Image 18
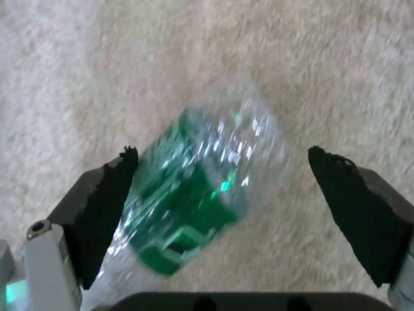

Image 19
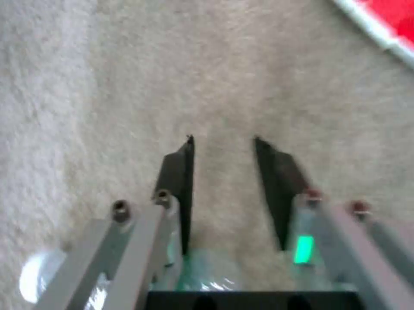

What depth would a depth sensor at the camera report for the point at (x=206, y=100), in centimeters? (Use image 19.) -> 17.8 centimetres.
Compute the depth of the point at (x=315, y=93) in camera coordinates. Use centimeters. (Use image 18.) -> 14.3 centimetres.
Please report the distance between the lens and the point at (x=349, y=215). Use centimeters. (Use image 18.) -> 9.4 centimetres.
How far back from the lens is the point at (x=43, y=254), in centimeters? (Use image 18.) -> 6.3 centimetres.
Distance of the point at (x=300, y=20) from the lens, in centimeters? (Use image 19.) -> 16.6 centimetres.
